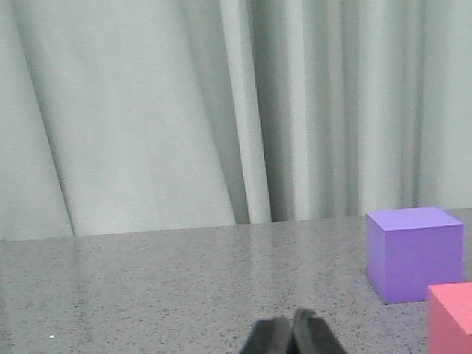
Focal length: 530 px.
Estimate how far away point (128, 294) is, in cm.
46.8
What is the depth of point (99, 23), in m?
0.609
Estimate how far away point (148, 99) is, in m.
0.632
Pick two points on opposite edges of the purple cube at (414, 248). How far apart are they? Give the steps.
True size ≈ 7.9 cm
Edges: (414, 208), (414, 300)
Size in pixels = 300 − 208 = 92 px
